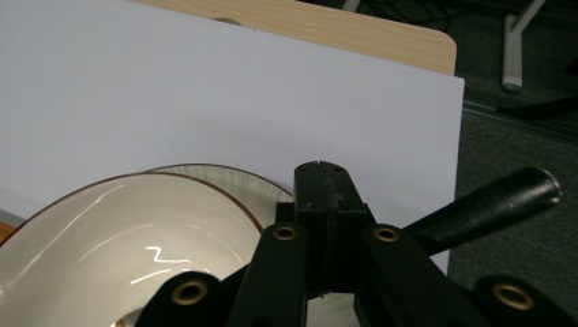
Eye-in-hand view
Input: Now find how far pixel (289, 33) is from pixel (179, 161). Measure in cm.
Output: 19.8
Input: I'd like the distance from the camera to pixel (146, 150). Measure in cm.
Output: 22.1
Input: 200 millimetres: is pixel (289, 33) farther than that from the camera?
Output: yes
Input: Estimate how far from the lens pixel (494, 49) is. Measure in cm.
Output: 132.9
